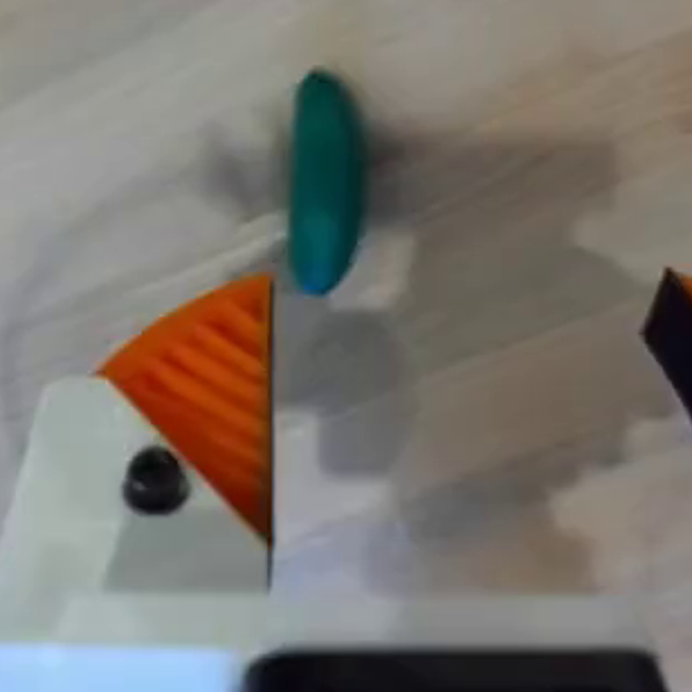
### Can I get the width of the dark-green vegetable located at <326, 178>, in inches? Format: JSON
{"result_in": 1.2}

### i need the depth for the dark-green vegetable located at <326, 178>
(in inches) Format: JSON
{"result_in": 12.6}

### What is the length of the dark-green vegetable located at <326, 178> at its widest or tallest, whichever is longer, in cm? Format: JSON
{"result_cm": 8.8}

